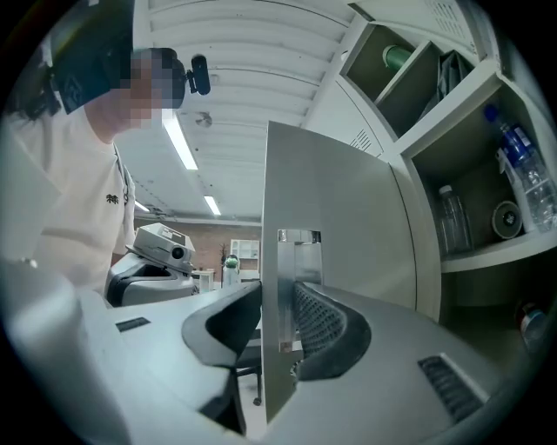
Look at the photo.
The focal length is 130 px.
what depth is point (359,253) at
123 millimetres
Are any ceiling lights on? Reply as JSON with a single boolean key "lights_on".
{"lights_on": true}
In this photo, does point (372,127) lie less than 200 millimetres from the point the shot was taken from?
no
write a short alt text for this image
Fisheye wrist view of a gripper at the edge of a pale locker door, with a person in a white shirt on the left.
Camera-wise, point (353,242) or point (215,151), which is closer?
point (353,242)
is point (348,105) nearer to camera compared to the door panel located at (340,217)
no
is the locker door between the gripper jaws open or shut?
It's open, swung out from the cabinet.
